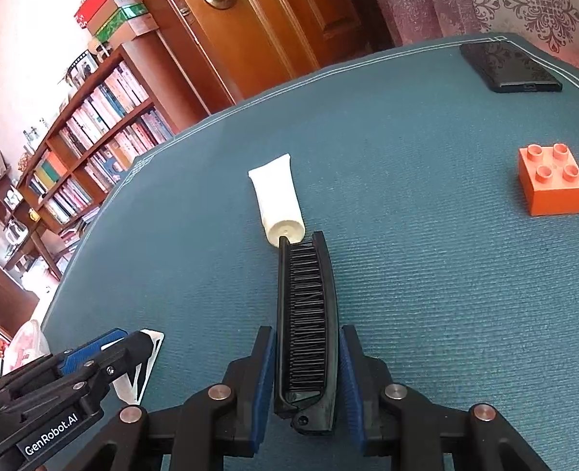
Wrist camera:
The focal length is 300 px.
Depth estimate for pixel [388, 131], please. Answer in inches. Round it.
Roughly 9 in.
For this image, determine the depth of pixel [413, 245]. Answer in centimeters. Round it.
Roughly 15 cm.
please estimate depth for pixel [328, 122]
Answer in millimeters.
Roughly 288 mm.
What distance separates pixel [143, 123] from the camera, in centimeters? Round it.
Roughly 112 cm.
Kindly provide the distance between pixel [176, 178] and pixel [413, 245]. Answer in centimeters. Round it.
Roughly 34 cm.
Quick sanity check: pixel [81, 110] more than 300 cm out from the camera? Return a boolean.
False
